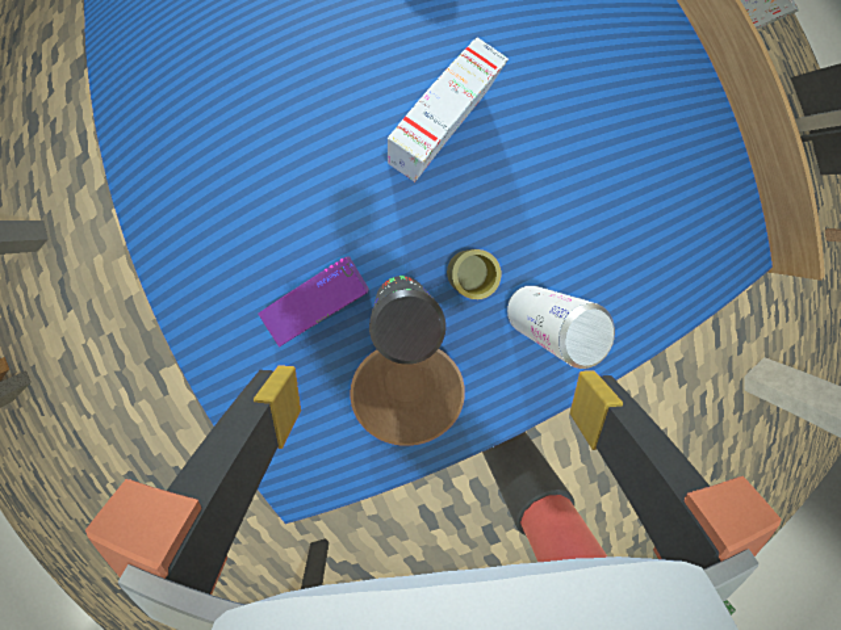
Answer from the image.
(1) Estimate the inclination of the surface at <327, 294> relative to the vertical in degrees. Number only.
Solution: 90
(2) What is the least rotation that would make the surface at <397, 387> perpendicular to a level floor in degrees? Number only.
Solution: 90
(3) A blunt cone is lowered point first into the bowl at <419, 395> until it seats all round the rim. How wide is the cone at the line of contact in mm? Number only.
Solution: 108
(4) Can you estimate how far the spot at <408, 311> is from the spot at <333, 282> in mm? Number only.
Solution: 116
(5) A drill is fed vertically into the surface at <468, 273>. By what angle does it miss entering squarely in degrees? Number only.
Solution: 0
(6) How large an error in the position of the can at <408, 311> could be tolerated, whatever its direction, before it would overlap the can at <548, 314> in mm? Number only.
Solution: 88
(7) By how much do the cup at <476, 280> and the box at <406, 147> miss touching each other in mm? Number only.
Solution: 85
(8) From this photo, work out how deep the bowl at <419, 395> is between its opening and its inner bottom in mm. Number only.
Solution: 39
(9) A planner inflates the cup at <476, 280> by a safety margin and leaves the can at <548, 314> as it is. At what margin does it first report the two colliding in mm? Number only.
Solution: 30
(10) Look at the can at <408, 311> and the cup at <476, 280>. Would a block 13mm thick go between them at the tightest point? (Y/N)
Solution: Y
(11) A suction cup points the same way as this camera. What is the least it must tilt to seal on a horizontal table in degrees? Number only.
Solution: 12
